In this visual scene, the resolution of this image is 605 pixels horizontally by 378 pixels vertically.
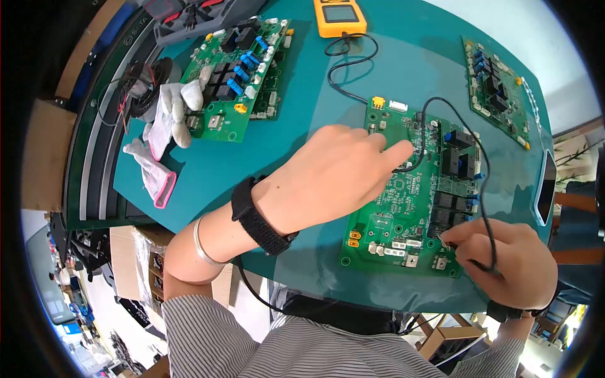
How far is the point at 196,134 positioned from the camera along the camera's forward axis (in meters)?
0.207

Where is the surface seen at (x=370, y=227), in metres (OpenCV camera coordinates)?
(0.061, 0.040, 0.208)

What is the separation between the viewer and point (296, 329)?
9.97 inches

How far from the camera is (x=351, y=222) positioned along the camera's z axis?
0.211m

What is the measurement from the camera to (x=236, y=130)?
0.191m

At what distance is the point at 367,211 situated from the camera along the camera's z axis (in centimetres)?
20.9

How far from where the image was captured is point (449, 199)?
0.613ft

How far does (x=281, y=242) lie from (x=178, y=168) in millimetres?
219

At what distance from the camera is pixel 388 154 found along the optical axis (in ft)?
0.518

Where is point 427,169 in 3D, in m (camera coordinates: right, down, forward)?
(0.133, -0.027, 0.205)

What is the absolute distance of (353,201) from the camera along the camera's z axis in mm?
160

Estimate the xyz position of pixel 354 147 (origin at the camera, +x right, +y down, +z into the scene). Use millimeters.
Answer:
(31, -35, 150)

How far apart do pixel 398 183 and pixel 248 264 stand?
207mm

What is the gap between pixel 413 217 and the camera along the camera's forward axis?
0.204 metres

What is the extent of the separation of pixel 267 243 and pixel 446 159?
8.58 inches
